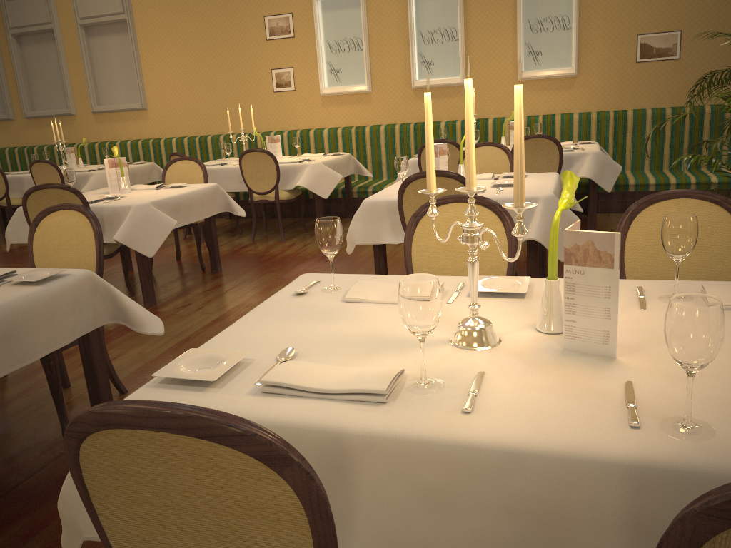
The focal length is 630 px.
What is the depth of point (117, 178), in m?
5.04
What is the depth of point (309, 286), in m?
2.03
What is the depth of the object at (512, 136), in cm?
621.9
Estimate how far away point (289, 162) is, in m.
6.65
